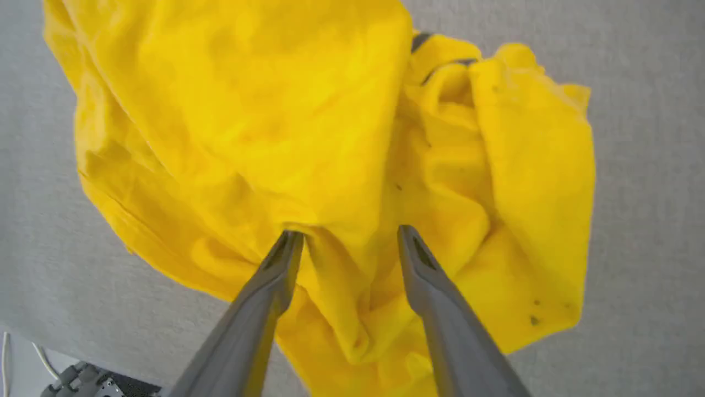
Judging by eye, pixel (127, 353) is 172 mm from the camera.
The direct distance between pixel (127, 353) and pixel (469, 19) works out to 295 mm.
In the depth comparison of pixel (126, 264) and pixel (574, 34), the closer one is pixel (574, 34).
Pixel (469, 19) appears at a camera distance of 150 mm.
The distance from pixel (126, 264) to pixel (574, 34) is 290 mm.
The distance between the lens and pixel (633, 97) is 131 mm.
From the viewpoint of this photo, pixel (634, 336) is 134 mm away.
